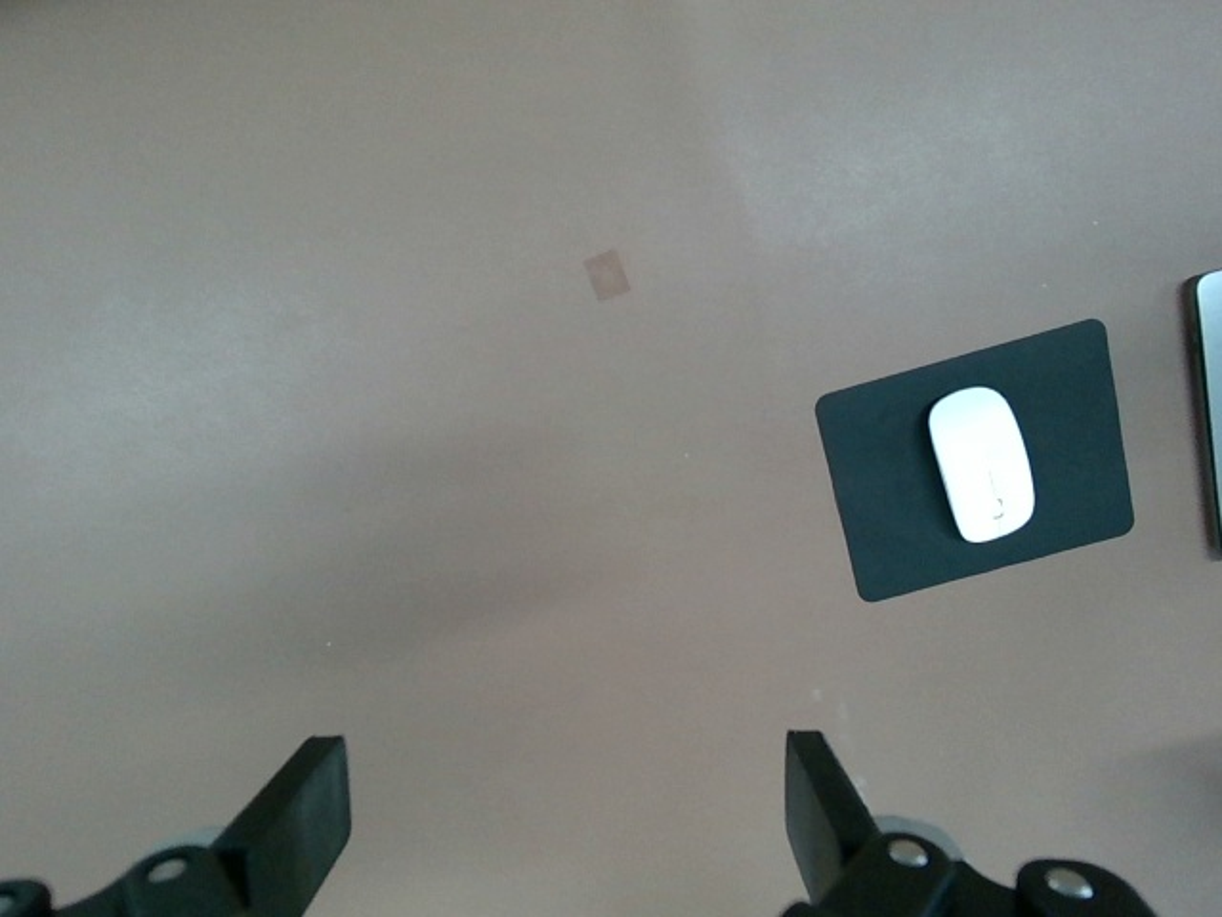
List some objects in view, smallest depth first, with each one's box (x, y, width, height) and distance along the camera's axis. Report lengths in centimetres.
- white computer mouse: [928, 386, 107, 157], 51.3 cm
- black mouse pad: [815, 319, 319, 283], 54.2 cm

